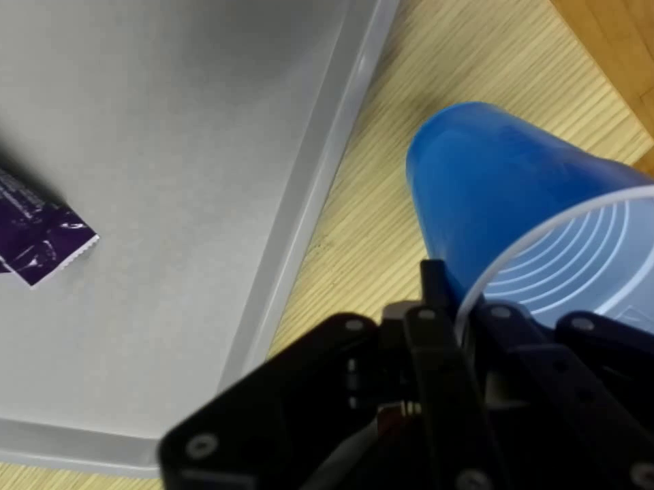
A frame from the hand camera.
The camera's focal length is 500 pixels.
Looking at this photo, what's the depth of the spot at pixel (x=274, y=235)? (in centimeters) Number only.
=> 28.2
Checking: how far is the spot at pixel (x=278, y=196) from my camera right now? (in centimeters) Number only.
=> 27.5
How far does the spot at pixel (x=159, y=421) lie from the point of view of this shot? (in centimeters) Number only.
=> 33.8
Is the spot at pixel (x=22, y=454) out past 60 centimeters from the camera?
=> No.
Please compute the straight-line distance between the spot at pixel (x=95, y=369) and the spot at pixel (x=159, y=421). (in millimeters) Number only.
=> 57
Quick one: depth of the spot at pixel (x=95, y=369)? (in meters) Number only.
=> 0.314
